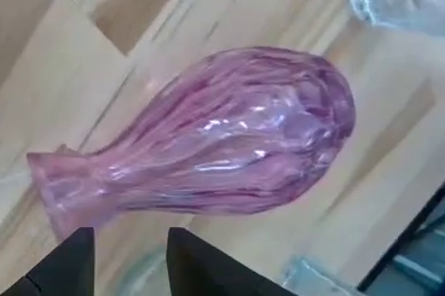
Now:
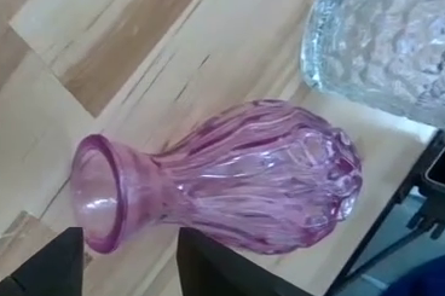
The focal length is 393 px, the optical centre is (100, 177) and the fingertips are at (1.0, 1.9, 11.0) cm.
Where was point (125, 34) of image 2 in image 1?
out of view
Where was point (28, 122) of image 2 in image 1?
[62, 59]
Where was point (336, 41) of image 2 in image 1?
out of view
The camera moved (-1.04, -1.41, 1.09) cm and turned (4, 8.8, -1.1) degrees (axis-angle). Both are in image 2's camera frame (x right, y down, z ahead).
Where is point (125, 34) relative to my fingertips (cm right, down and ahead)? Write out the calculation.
In image 1: out of view, so can't triangulate
Estimated depth ~ 13.1 cm
Right of the camera = (x - centre x) * depth / focal length = (125 - 100) * 13.1 / 393 = 0.8 cm
Down from the camera = (y - centre y) * depth / focal length = (34 - 177) * 13.1 / 393 = -4.8 cm
Offset = (right, down, depth) - fingertips = (0.8, -4.8, 13.1) - (1.0, 1.9, 11.0) = (-0.2, -6.7, 2.1) cm
Between the fingers? no
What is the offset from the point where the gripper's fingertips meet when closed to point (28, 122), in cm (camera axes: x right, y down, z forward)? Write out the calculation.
In image 1: (62, 59)
Lens distortion: small
Corrected for the turn = (62, 59) rotated by (-4, -8.8, 1.1) degrees = (3, 84)
Disparity in y = 84 - 122 = -38 px
Pixels from centre = 84 - 177 = -93 px
Depth = (focal length * move down - pixels from centre * move ahead) / disparity = (393 * (-1.41) - (-93) * 1.09) / (-38) = (-554.13 - (-101.37)) / (-38) = -452.76 / (-38) = 11.9 cm
Right of the camera = (x - centre x) * depth / focal length = (28 - 100) * 11.9 / 393 = -2.2 cm
Down from the camera = (y - centre y) * depth / focal length = (122 - 177) * 11.9 / 393 = -1.7 cm
Offset = (right, down, depth) - fingertips = (-2.2, -1.7, 11.9) - (1.0, 1.9, 11.0) = (-3.2, -3.6, 0.9) cm
Between the fingers? no
